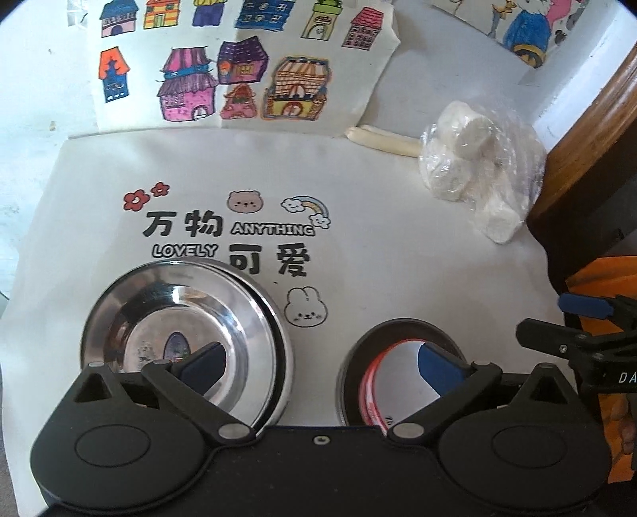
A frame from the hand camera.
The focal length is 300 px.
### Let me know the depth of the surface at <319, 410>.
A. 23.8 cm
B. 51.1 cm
A. 23.8 cm

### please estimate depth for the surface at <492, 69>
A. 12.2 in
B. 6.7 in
A. 12.2 in

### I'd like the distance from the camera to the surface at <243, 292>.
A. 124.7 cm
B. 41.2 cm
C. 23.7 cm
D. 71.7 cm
C. 23.7 cm

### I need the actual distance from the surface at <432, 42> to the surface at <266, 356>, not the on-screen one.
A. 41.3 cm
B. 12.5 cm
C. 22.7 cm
A. 41.3 cm

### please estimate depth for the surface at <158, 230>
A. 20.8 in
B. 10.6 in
B. 10.6 in

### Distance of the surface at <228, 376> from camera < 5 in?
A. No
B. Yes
A. No

